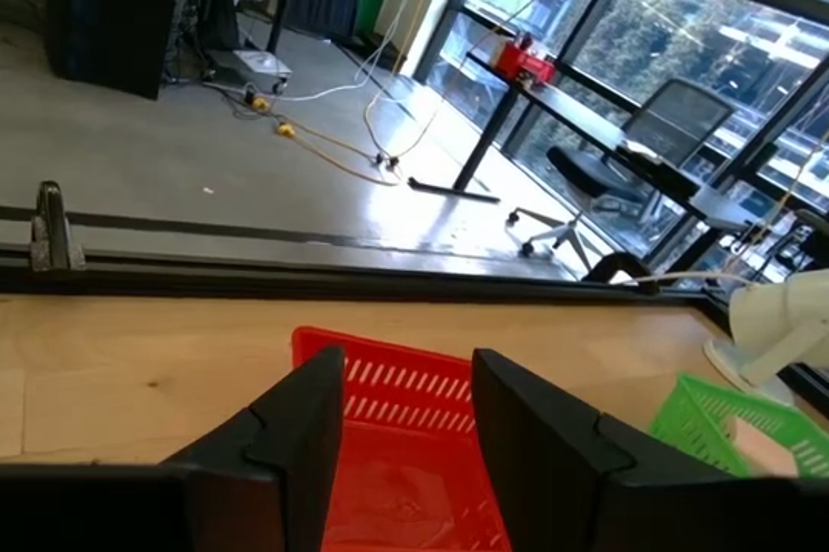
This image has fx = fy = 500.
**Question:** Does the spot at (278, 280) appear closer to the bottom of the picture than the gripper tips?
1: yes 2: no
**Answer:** 2

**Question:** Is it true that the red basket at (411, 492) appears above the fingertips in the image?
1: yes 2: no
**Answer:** 2

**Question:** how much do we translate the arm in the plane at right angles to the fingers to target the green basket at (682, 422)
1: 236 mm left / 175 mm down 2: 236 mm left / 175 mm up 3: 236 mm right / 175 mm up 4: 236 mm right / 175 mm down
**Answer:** 4

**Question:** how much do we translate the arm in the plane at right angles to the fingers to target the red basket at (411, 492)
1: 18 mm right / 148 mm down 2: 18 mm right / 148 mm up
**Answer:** 1

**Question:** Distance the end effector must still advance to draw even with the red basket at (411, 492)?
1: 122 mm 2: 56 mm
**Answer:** 1

